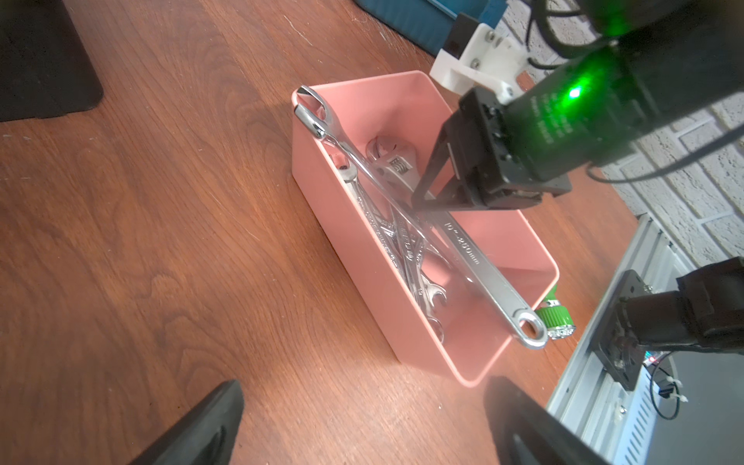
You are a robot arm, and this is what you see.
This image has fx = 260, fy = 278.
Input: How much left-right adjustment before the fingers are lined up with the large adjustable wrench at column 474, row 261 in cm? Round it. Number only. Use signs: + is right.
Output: +9
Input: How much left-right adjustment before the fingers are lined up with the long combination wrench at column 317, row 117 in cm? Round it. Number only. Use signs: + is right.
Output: -4
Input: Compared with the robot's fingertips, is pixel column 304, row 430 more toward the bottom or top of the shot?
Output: bottom
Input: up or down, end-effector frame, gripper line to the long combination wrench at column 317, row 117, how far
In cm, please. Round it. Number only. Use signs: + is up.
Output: +7
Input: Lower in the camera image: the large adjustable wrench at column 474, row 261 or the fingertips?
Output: the fingertips
